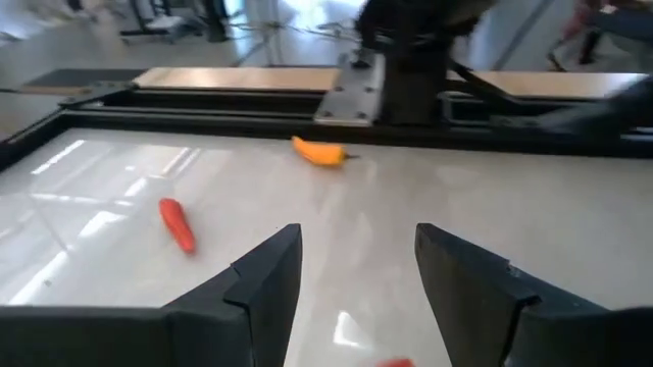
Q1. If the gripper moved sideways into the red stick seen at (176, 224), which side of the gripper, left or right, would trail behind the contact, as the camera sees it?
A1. right

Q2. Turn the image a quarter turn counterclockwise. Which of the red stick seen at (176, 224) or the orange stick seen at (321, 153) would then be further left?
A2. the orange stick

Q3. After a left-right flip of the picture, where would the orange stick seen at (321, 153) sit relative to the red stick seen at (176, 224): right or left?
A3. left

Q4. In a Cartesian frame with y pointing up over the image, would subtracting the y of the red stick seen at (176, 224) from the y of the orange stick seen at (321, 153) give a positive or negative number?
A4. positive

